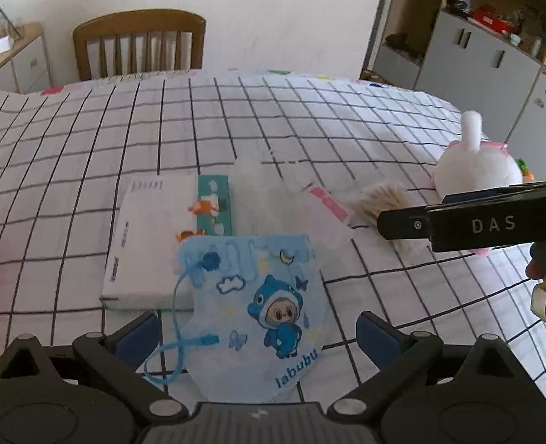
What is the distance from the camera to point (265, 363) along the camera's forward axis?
6.34 inches

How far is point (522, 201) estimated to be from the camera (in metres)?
0.10

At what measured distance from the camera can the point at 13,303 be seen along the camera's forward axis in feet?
0.55

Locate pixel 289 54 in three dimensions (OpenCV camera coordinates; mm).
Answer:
(74, -681, 1149)

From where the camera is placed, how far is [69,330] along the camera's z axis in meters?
0.17

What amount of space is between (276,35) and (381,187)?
105.8 cm

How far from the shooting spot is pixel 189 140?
12.84 inches

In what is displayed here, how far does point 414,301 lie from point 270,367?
131 millimetres

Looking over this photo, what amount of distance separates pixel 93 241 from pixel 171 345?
120mm

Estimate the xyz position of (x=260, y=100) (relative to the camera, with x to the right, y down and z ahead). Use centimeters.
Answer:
(-1.6, -17.0, 41.6)

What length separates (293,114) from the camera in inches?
15.65

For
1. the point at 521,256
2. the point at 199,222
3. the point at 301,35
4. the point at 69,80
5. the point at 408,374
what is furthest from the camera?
the point at 301,35

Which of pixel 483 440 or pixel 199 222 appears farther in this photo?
pixel 199 222

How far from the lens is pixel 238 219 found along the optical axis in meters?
0.23

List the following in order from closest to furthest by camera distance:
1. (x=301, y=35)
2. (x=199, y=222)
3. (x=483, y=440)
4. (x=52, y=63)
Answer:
1. (x=483, y=440)
2. (x=199, y=222)
3. (x=52, y=63)
4. (x=301, y=35)

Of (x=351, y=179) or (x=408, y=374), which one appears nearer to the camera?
(x=408, y=374)

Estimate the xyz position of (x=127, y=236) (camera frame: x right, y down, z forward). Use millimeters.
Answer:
(-100, 9, 200)

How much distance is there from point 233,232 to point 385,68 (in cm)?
307.5

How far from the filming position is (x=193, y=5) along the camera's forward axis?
0.89m

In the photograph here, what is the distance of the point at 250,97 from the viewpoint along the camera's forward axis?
41.8 centimetres

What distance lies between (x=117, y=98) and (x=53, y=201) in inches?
8.27

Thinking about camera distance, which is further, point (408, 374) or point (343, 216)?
point (343, 216)

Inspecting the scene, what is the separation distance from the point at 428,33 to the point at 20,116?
119.14 inches
